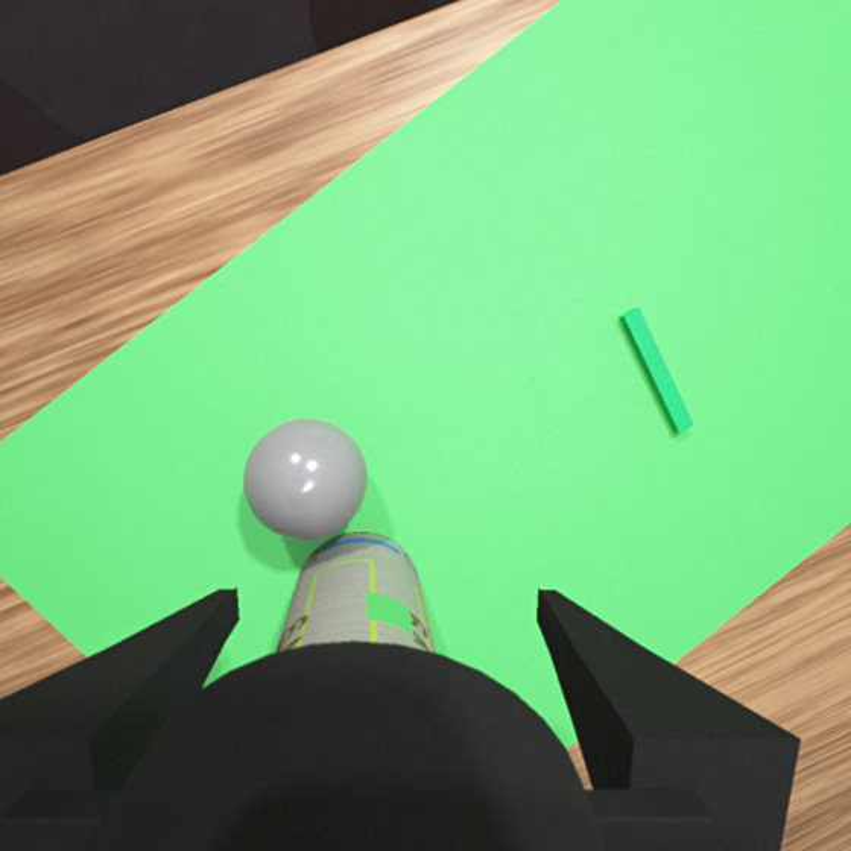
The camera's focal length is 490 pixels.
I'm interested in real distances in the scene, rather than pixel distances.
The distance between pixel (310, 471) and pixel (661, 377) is 7.6 inches.
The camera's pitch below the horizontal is 79°.
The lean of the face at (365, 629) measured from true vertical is 0°.
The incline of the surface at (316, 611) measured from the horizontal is 90°.
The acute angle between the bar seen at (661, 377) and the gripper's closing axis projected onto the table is 60°.
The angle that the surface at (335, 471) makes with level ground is 36°.
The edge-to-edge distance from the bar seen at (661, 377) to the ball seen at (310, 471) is 6.1 inches.
